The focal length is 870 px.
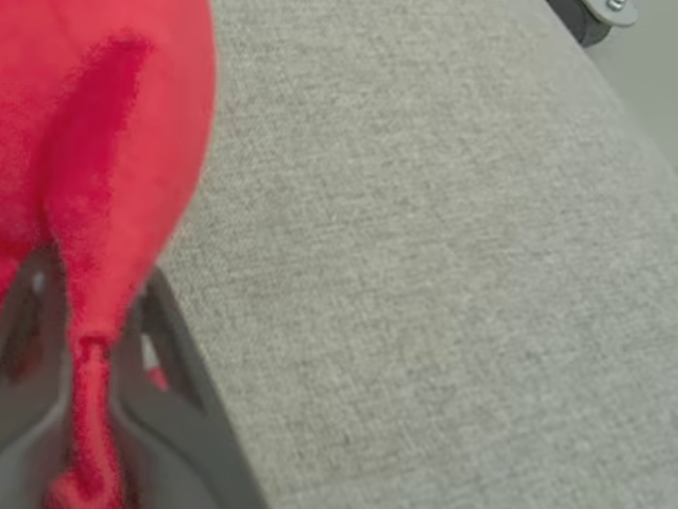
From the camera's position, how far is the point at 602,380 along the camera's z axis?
0.207 meters

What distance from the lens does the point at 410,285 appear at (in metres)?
0.196

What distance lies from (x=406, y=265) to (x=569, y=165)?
0.066 metres

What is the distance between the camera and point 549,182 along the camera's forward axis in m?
0.236

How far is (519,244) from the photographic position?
0.218 metres

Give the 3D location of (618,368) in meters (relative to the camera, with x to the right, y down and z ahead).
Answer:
(0.056, 0.023, 0.210)

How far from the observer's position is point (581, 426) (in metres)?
0.197

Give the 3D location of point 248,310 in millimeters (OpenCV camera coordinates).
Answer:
(-17, 11, 174)

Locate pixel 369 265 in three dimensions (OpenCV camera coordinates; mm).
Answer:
(6, 2, 194)

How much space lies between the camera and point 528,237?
0.725 ft

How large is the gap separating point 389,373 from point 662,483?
0.190ft

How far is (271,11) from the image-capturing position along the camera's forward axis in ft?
0.736

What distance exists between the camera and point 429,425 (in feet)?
0.591

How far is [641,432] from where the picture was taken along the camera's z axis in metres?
0.204
